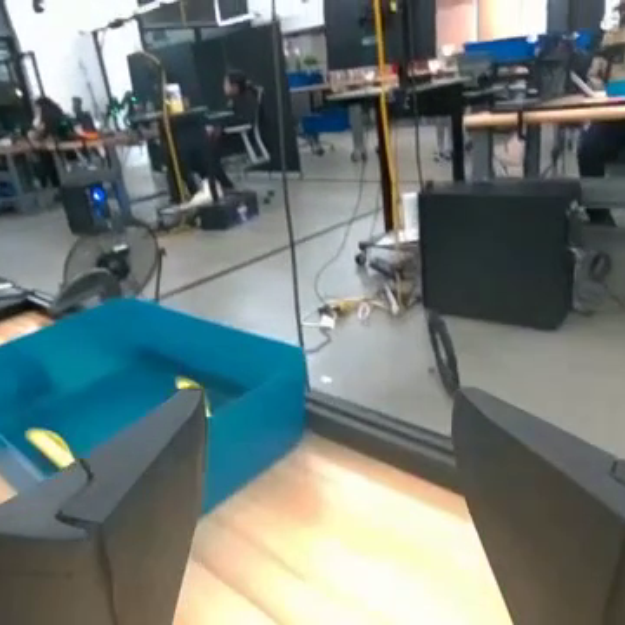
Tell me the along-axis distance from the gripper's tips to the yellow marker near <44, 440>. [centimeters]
Still 27.2 cm.
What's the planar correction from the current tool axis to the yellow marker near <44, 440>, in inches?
Move 7.5 in to the left and 7.2 in down.
